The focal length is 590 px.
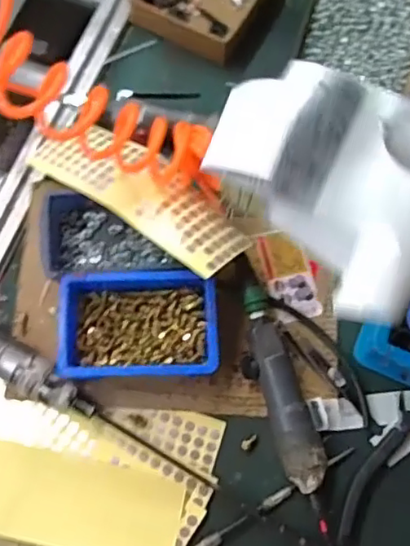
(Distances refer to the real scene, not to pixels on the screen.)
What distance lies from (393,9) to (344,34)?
63mm

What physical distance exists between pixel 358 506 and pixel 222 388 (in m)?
0.163

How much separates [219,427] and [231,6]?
48.8 centimetres

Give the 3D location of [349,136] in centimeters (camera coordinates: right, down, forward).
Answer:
(7.7, -7.4, 32.2)

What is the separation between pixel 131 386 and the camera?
596mm

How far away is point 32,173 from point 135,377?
0.870 feet

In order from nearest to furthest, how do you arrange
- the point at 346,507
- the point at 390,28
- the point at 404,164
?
the point at 404,164 < the point at 346,507 < the point at 390,28

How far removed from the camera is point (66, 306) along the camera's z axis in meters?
0.562

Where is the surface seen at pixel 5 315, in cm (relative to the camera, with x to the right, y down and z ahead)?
(-20.8, 4.5, 61.0)

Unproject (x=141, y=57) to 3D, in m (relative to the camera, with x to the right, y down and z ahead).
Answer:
(-0.075, -0.254, 0.691)

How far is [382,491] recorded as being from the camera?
0.570 m

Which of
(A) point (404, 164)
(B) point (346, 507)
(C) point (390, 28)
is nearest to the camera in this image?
(A) point (404, 164)

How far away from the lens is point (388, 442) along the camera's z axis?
0.576 meters

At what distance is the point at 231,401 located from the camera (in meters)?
0.590

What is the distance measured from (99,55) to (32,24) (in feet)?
2.357

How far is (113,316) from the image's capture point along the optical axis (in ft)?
1.924

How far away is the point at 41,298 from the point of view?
611 millimetres

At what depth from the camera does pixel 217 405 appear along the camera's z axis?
1.939 ft

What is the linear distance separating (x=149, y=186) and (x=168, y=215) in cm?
4.0

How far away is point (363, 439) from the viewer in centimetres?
58.8

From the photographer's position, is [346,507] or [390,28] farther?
[390,28]

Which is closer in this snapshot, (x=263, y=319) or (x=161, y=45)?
(x=263, y=319)
